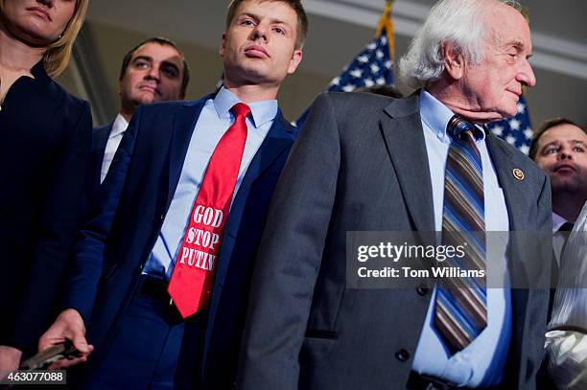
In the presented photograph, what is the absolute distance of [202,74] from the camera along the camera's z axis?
699cm

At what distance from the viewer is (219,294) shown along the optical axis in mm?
1680

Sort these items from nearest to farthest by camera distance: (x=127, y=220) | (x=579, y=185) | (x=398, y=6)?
(x=127, y=220)
(x=579, y=185)
(x=398, y=6)

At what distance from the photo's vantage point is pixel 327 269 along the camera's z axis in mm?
1552

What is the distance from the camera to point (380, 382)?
143 cm

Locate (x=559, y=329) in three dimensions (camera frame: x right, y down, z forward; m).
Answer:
(0.62, 0.31, 1.76)

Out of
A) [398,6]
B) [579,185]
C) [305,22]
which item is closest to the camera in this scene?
[305,22]

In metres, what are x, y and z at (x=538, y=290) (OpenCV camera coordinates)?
(0.54, 0.21, 1.66)

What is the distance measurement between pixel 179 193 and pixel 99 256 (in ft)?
0.79

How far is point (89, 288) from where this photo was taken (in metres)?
1.72

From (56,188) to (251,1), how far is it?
2.64ft

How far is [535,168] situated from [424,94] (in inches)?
13.5

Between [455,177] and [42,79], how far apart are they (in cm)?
103

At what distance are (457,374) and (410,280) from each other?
0.67 feet

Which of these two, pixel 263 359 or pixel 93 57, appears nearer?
pixel 263 359

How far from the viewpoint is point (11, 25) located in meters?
1.83

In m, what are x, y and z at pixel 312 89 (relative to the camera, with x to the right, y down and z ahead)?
(0.17, -0.98, 7.00)

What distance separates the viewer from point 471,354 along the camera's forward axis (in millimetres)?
1518

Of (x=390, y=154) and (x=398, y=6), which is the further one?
(x=398, y=6)

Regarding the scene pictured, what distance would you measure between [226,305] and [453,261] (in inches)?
20.0

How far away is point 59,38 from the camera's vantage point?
76.0 inches

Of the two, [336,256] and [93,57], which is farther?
[93,57]

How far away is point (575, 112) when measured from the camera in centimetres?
682
